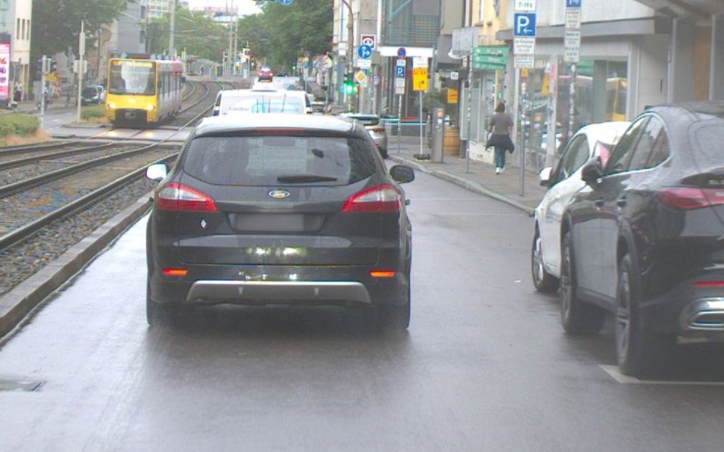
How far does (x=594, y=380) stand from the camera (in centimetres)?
1449

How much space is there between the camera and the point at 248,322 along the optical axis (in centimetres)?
1649

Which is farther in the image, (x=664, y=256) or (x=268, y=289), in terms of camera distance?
(x=268, y=289)

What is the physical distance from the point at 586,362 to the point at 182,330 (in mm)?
2783

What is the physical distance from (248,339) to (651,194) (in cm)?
339

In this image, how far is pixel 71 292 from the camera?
20.8 meters

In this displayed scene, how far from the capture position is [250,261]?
16568mm

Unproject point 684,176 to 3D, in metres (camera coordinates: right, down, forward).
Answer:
(1.78, -0.27, 14.47)

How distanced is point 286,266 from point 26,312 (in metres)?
2.15

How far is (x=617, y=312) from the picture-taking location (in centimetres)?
1774

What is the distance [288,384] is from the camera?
14552 millimetres

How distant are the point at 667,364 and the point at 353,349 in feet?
8.72

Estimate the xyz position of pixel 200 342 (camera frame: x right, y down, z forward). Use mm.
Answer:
(-1028, 741, 16557)

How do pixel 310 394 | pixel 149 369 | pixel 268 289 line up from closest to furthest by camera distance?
pixel 310 394, pixel 149 369, pixel 268 289

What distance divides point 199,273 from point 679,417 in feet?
13.1

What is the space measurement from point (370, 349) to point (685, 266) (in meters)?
2.83

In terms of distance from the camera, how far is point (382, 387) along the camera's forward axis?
47.1 feet

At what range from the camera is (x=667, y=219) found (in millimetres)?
14391

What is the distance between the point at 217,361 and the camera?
15.8 metres

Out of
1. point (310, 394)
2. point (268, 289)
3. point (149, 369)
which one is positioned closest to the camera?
point (310, 394)

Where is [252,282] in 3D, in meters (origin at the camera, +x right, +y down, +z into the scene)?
(-0.70, 0.36, 16.59)

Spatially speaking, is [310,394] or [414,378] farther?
[414,378]
